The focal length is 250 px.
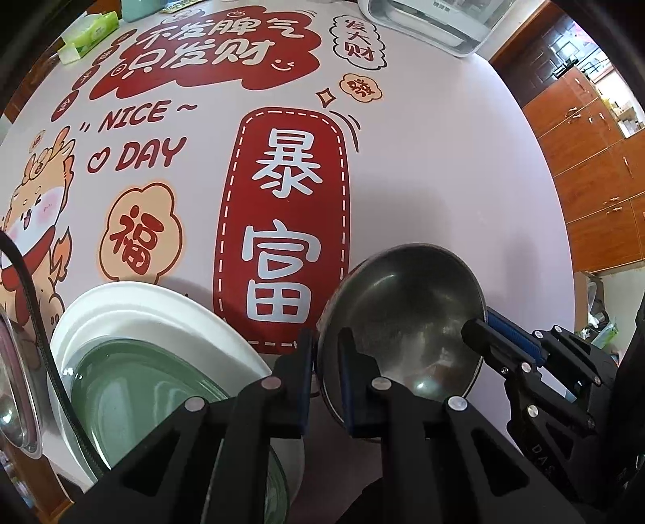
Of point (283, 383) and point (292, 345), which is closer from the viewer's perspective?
point (283, 383)

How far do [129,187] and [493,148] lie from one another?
16.84 inches

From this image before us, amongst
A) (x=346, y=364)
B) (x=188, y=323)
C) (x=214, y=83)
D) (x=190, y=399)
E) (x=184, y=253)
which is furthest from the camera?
(x=214, y=83)

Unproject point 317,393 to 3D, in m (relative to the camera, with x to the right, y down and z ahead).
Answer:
(-0.003, 0.083, 0.158)

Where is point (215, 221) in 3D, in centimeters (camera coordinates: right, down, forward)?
(-7.7, -3.8, 16.5)

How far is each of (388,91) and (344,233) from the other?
0.658ft

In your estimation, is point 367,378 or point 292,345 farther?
point 292,345

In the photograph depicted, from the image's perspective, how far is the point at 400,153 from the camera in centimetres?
20.9

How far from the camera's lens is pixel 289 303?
0.167m

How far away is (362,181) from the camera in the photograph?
194mm

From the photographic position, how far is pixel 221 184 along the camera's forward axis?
0.170 m

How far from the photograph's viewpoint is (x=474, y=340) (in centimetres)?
12.4

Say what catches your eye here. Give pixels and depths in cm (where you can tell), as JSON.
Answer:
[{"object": "pink printed tablecloth", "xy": [423, 181], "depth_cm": 20.9}, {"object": "glass lid", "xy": [12, 383]}, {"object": "green plate", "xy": [133, 383], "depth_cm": 10.9}, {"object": "steel bowl", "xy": [403, 306], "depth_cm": 13.8}, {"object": "white plate", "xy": [161, 315], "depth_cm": 13.1}]

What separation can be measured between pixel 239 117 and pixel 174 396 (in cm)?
22.4

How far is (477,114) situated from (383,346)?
370 millimetres

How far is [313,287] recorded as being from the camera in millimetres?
172

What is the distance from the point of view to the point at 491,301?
20.5 centimetres

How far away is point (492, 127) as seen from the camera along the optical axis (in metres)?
0.266
